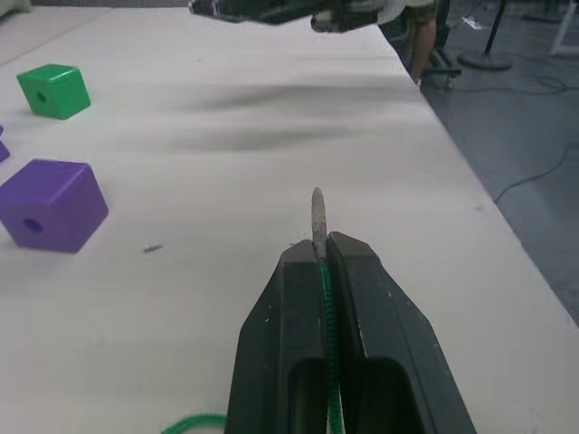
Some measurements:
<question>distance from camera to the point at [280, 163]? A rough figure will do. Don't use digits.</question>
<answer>Twenty-one centimetres</answer>
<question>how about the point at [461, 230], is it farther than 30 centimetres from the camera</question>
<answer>No</answer>
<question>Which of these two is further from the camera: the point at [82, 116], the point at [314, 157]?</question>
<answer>The point at [82, 116]</answer>
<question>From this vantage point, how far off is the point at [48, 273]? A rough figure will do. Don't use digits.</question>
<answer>Fourteen centimetres</answer>
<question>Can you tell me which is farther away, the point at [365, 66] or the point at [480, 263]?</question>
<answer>The point at [365, 66]</answer>
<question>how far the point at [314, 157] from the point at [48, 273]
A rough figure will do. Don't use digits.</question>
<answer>Fifteen centimetres</answer>
